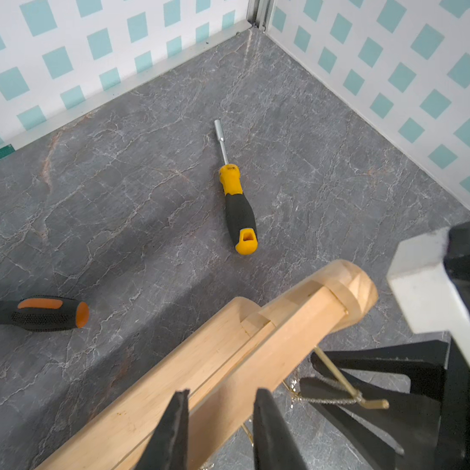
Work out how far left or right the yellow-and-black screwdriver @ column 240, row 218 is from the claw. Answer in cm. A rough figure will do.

Right by 2 centimetres

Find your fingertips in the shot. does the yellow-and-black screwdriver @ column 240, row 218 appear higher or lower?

Higher

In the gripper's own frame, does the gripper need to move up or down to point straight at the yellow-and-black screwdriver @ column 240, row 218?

Down

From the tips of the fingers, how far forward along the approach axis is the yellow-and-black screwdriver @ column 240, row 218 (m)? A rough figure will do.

Approx. 0.24 metres

